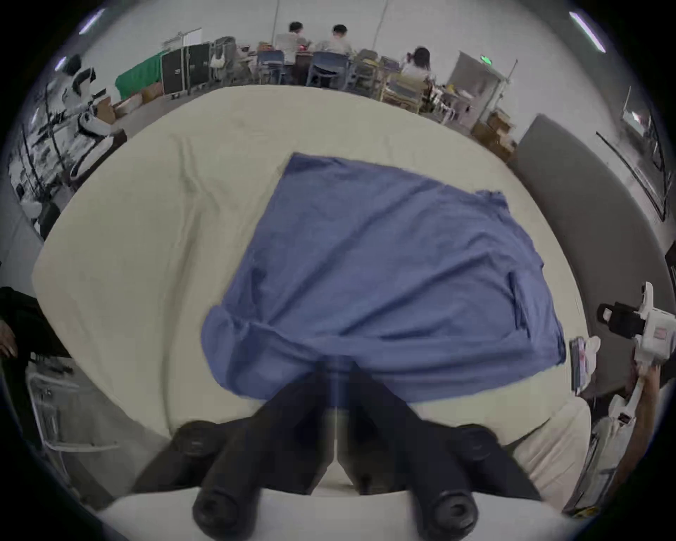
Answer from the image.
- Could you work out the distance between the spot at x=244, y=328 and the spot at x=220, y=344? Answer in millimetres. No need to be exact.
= 35
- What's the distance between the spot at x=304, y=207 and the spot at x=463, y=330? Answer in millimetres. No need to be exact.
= 293
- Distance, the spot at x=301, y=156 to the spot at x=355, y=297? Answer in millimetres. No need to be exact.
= 311
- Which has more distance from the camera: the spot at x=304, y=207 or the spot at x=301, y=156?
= spot at x=301, y=156
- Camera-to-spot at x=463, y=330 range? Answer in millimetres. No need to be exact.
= 230
